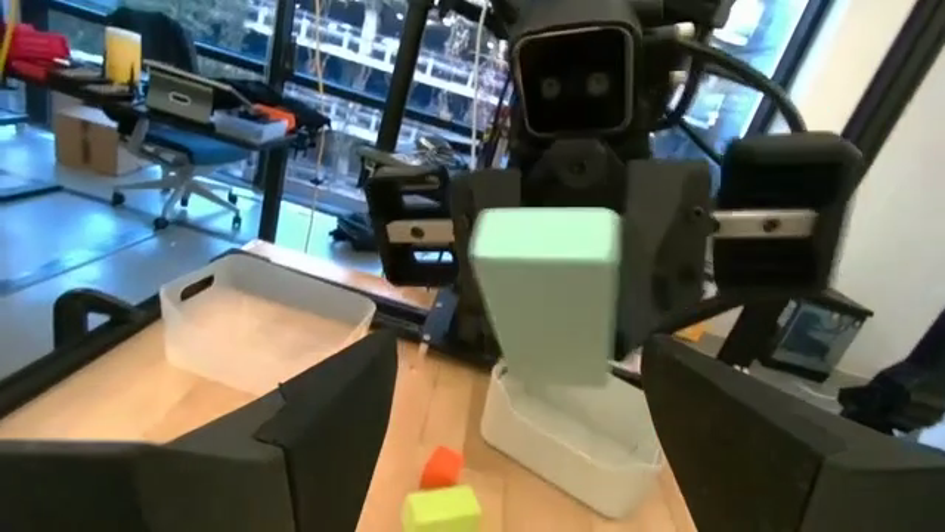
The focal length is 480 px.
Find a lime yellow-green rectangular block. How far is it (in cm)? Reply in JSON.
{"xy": [440, 510], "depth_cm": 40.7}
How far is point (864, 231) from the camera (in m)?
2.722
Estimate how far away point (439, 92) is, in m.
3.177
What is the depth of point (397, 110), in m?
1.148
